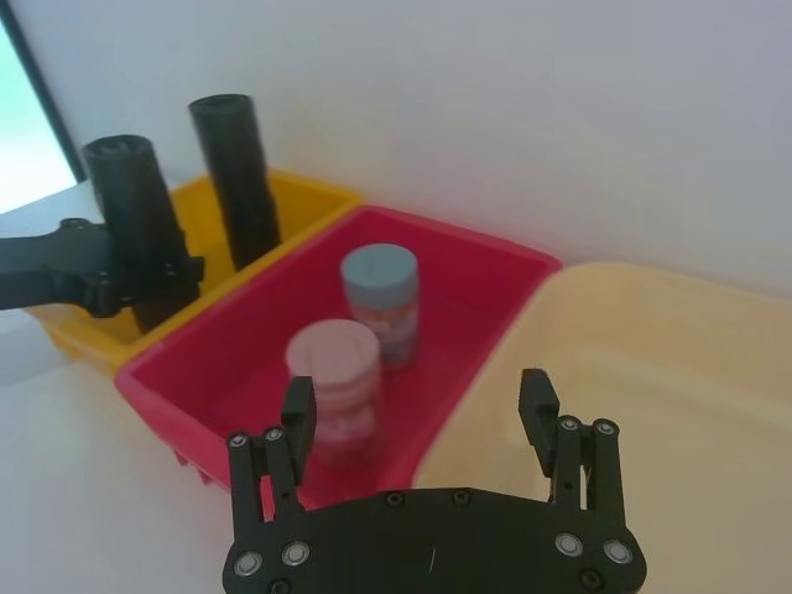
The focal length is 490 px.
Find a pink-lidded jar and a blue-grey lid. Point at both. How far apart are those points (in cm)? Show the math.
Pink-lidded jar: at (337, 352), depth ≈ 25.7 cm
Blue-grey lid: at (380, 271), depth ≈ 31.3 cm
Gap across the image ≈ 5.0 cm
Depth gap = 31.3 - 25.7 = 5.6 cm
Total distance = sqrt(gap across the image^2 + depth gap^2) = sqrt(5.0^2 + 5.6^2) = 7.5 cm
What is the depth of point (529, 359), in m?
0.309
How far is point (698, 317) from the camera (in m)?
0.300
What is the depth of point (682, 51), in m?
0.265
